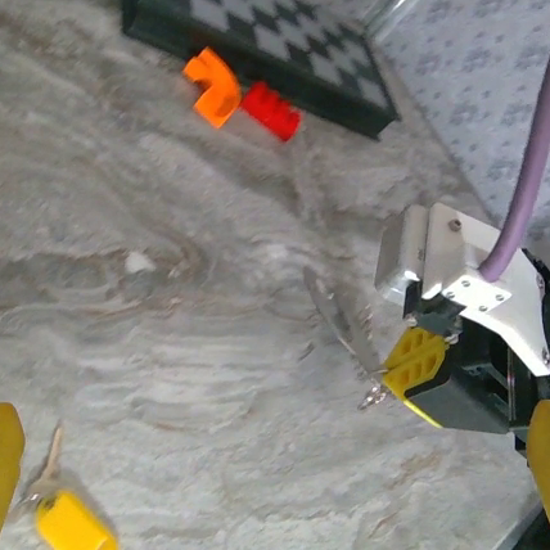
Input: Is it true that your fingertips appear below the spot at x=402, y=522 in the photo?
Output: No.
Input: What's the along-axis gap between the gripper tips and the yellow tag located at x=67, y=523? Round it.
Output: About 4 in.
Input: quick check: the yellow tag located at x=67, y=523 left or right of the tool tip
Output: Left.
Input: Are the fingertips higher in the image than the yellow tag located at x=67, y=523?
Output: Yes.
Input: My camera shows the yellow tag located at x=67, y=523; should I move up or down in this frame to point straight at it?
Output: Down.
